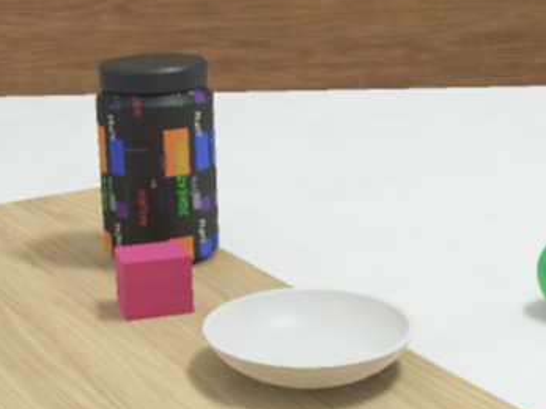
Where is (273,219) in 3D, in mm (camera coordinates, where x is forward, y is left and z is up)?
(782, 0, -10)

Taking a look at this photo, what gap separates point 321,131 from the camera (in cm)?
103.1

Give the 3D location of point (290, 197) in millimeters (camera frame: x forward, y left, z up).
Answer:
(832, -12, 5)

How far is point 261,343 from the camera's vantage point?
56.4 cm

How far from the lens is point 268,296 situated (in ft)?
1.906

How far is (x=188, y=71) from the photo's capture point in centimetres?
65.6

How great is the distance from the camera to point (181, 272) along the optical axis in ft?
1.997

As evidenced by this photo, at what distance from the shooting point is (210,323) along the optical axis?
545 mm

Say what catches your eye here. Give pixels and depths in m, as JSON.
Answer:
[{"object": "block", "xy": [153, 280], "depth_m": 0.605}, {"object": "jar", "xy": [158, 153], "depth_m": 0.657}, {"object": "bowl", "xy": [309, 335], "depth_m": 0.572}]

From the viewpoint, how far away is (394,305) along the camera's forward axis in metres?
0.561

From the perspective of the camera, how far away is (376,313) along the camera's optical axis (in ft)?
1.864
